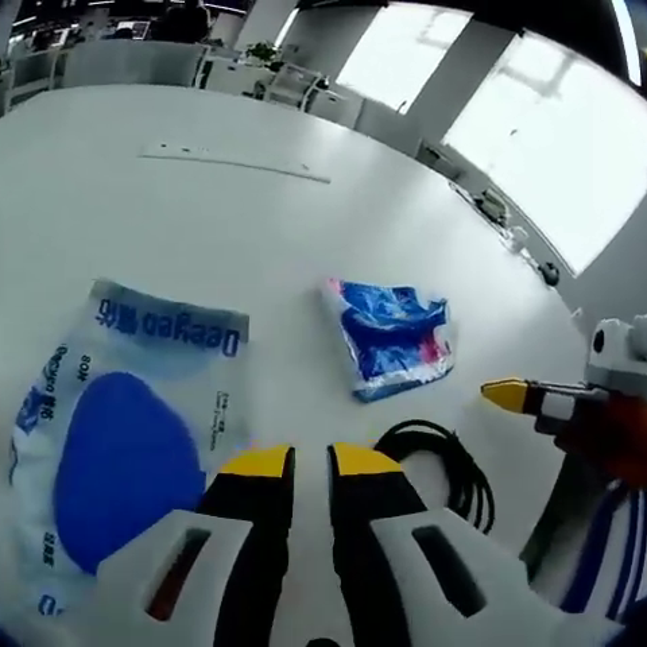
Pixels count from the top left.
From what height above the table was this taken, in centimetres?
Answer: 15.5 cm
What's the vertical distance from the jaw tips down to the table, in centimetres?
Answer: 3.7 cm
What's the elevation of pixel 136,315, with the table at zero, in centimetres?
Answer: 2.0 cm
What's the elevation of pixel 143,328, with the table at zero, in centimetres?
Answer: 1.5 cm
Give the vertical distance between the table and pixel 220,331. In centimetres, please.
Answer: 2.1 cm
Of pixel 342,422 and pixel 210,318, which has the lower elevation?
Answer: pixel 342,422
